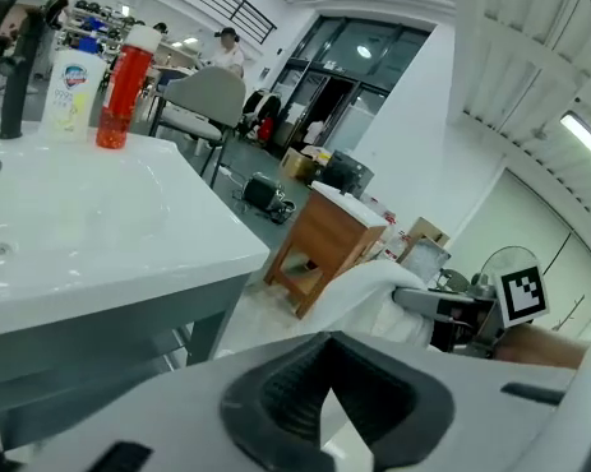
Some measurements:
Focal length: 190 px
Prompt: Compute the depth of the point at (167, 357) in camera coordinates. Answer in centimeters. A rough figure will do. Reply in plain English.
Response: Estimated at 42 centimeters.

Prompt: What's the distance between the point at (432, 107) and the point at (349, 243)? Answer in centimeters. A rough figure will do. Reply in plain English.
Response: Roughly 350 centimeters in a straight line.

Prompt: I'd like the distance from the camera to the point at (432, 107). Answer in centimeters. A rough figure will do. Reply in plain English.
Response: 253 centimeters from the camera.

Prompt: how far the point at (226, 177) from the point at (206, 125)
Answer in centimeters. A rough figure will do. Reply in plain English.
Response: That's roughly 71 centimeters.

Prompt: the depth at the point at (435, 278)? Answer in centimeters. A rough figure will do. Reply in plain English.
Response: Somewhere near 249 centimeters.

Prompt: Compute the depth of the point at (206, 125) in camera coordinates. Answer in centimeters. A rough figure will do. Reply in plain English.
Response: It's 119 centimeters away.

